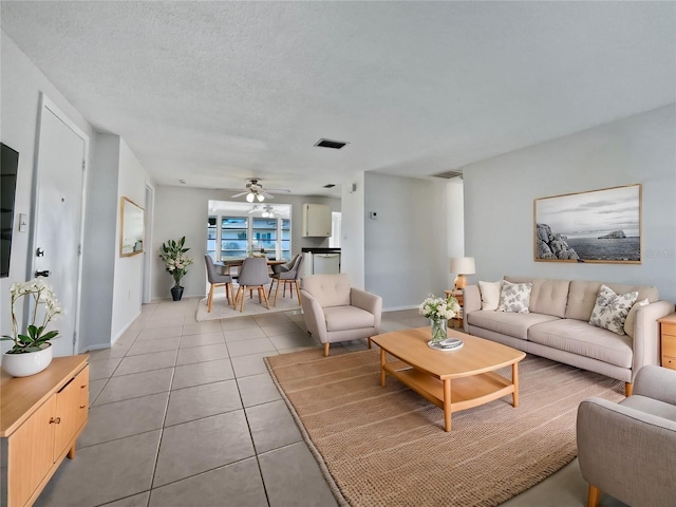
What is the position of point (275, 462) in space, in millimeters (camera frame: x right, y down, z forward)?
(-347, 1150, 1573)

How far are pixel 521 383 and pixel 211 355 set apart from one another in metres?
3.02

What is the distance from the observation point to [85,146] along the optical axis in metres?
2.97

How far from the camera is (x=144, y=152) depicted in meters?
4.05

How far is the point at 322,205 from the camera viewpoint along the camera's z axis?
7.61 metres

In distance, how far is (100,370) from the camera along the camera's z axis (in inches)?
106

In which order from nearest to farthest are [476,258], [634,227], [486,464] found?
1. [486,464]
2. [634,227]
3. [476,258]

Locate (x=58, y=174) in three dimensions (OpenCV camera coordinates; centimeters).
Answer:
(-239, -67, 245)

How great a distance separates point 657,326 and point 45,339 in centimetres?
418

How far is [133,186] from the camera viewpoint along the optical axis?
4.13m

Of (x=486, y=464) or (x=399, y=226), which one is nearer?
(x=486, y=464)

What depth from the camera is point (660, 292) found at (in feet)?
8.88

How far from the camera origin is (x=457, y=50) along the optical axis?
1.91 m

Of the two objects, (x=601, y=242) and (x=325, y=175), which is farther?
(x=325, y=175)

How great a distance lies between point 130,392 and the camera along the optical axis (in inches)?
90.2

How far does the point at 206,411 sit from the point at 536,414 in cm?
234

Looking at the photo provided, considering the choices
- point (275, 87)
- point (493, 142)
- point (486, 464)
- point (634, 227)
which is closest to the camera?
point (486, 464)

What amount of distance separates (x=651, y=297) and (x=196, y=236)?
7.37 m

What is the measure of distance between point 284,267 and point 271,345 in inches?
120

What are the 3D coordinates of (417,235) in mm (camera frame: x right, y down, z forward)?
(1565, -363, 5598)

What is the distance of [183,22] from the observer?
168 cm

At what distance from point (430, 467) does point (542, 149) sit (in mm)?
3885

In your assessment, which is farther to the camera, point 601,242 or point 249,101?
point 601,242
